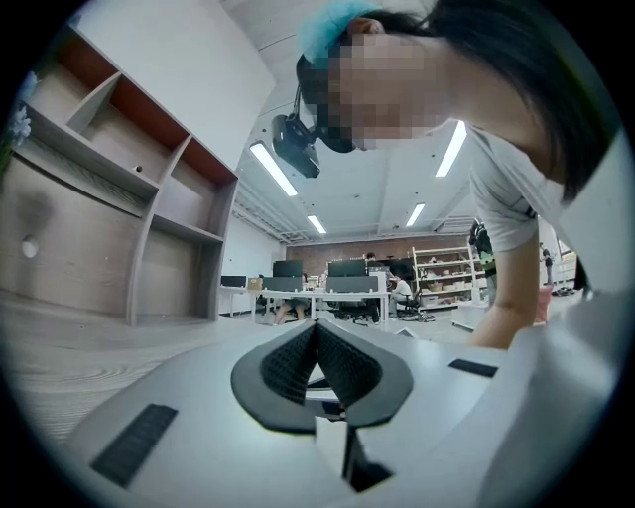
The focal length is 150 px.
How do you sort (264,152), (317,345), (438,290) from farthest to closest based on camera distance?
(438,290) > (264,152) > (317,345)

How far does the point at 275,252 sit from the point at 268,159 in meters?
3.45

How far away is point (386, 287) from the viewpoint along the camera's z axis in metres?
2.21

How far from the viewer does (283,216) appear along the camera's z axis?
4.03 metres

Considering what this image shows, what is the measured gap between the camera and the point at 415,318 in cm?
323.2

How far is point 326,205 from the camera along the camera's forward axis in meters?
3.72

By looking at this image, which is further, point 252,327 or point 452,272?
point 452,272

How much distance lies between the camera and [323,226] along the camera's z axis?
455.8cm

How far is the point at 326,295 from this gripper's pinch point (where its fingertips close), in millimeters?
2291

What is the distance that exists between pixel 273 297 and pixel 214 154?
8.128 ft

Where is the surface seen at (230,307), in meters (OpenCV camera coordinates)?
(-2.126, 1.328, 3.244)

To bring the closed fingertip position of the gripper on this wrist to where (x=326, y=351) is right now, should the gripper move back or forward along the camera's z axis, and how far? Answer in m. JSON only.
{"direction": "back", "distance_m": 0.019}

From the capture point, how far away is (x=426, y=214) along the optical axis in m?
3.85

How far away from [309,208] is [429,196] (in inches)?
121.29

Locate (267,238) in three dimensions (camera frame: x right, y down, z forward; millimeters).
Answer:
(-1709, -486, 4923)

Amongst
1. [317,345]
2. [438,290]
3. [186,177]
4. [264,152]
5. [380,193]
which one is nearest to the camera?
[317,345]

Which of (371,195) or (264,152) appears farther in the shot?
(371,195)

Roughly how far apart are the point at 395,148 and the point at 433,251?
380.8cm

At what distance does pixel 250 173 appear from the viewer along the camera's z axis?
97.83 inches

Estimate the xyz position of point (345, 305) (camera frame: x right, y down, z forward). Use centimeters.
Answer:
(54.9, 102.5, 281.2)

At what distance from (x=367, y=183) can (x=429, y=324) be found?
10.850 feet

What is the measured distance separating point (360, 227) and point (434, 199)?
2.22 metres

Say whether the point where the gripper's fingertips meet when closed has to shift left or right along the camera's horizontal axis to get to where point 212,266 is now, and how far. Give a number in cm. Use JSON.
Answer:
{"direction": "left", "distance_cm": 38.9}

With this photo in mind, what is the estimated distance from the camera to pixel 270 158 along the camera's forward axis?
1762mm

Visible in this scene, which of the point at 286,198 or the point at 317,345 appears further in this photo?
the point at 286,198

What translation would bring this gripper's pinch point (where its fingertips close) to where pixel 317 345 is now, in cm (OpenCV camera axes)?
(-0.8, 1.5, -1.0)

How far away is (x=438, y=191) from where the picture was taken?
111.07 inches
